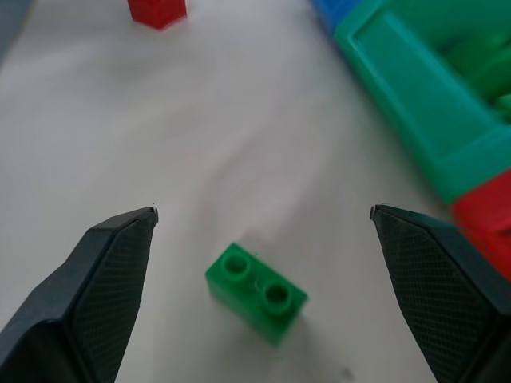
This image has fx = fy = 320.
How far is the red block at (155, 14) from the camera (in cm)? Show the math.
Real size: about 4.1 cm
Edge pixels: (132, 14), (185, 14)
Size in pixels = 185 - 132 = 53 px
Depth = focal length * real size / size in pixels = 320 * 4.1 / 53 = 24.8 cm
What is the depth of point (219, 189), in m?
0.16
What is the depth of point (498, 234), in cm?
10.7
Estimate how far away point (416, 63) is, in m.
0.14
